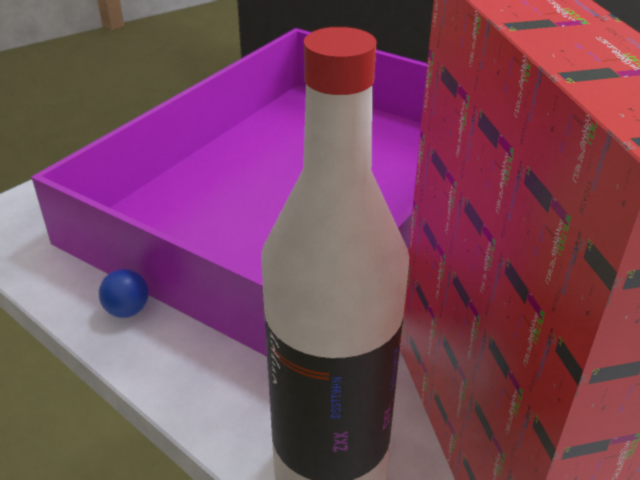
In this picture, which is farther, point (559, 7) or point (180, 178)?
point (180, 178)

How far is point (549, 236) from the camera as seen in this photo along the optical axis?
0.308 meters

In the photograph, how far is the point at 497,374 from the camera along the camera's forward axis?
383 mm

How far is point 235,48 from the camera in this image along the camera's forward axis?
2720 millimetres

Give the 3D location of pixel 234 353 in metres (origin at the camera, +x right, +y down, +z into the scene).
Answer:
(-0.067, 0.089, 0.566)

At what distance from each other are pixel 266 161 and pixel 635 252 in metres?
0.558

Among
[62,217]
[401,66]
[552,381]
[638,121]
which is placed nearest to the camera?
[638,121]

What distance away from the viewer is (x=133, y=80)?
250.5 cm

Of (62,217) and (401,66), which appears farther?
(401,66)

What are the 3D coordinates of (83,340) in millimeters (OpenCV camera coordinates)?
(-189, 81, 576)

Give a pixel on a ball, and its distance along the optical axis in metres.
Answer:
(123, 293), 0.571 metres

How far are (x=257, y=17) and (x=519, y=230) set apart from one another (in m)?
1.690

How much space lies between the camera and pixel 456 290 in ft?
1.399

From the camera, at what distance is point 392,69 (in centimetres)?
83.2

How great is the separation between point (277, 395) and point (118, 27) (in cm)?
273.6

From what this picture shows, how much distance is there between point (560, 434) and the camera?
32.2cm

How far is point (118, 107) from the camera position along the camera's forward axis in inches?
92.53

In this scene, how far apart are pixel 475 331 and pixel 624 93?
0.557 feet
